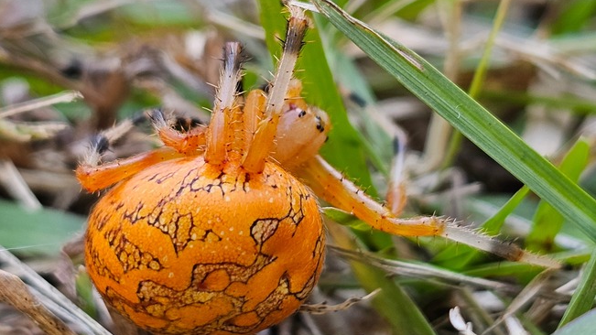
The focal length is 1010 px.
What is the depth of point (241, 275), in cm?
5.6
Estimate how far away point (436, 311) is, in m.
0.068
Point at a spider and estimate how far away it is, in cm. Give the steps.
Position in the image: (230, 211)
Opposite edges: (87, 259), (541, 259)
Span in pixels = 541 - 87 = 454 px
Real span ≈ 2.6 cm
Distance from the camera = focal length · real span / span in pixels = 1010 · 2.6 / 454 = 5.8 cm
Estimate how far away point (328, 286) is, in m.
0.069
